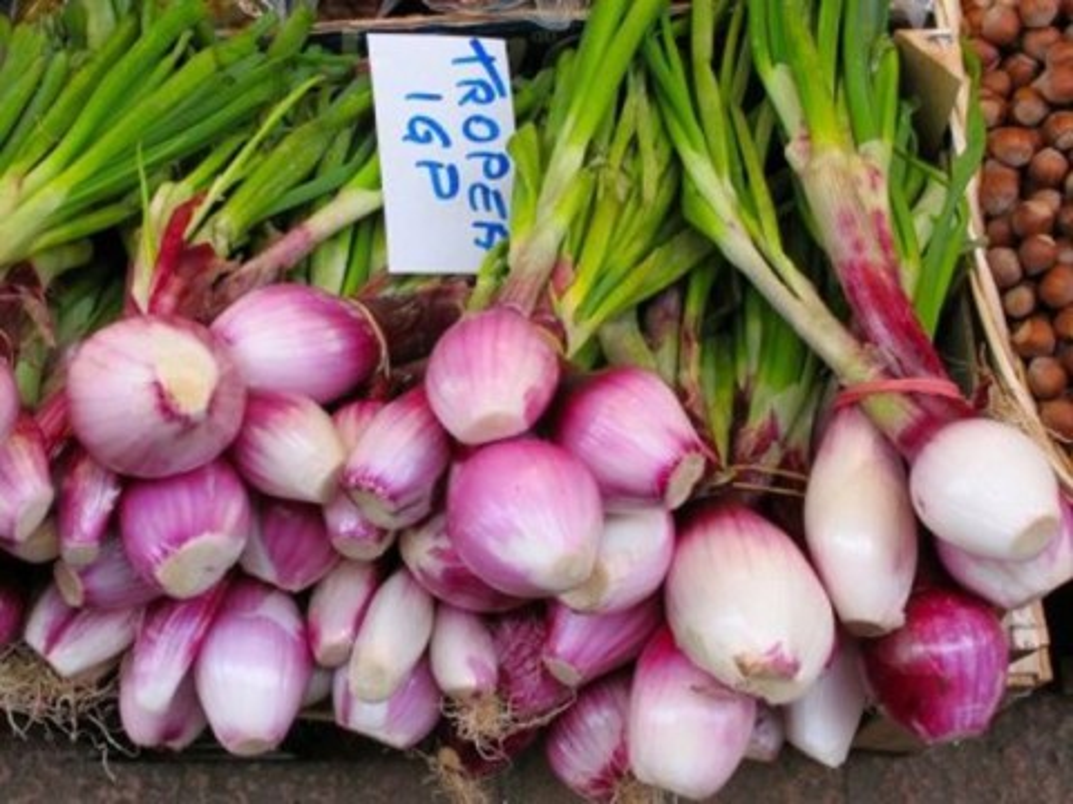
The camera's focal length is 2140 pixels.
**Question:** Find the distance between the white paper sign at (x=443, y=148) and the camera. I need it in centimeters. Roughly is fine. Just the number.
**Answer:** 89

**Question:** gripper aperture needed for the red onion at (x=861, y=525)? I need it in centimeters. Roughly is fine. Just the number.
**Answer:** 4

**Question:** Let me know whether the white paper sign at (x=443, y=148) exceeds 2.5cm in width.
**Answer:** yep

